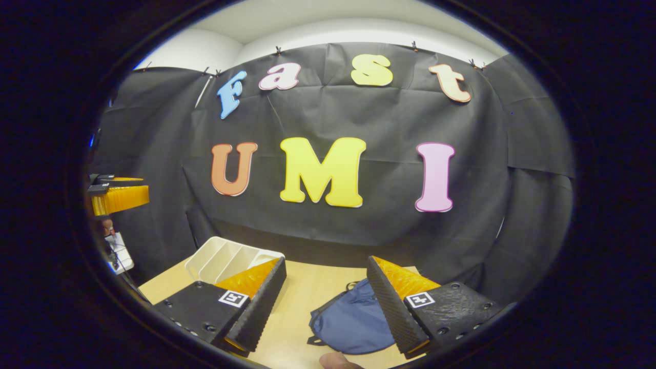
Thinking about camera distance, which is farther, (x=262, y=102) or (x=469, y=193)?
(x=262, y=102)

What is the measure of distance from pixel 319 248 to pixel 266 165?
1.614ft

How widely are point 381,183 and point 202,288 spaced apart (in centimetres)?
64.4

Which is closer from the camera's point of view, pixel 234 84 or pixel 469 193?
pixel 469 193

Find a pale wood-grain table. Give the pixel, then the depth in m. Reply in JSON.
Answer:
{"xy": [297, 302], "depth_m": 0.512}

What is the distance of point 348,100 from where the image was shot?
2.003 feet

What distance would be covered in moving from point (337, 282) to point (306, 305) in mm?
194

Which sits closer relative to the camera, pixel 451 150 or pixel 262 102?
pixel 451 150

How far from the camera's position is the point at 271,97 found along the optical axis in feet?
2.251

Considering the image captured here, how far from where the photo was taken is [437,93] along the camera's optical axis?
1.590ft

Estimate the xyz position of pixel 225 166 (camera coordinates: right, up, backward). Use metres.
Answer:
(-0.550, 0.209, -0.792)

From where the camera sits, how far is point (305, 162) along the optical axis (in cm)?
69.5

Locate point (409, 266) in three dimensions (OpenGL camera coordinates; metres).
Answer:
(0.383, -0.347, -0.646)

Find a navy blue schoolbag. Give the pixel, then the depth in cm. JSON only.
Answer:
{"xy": [353, 323], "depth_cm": 37.6}

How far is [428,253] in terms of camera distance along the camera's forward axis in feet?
1.998

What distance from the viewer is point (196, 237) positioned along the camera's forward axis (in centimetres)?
98.6

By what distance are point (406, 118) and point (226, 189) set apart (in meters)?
0.964

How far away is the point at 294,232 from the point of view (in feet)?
2.400

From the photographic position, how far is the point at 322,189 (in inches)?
27.17
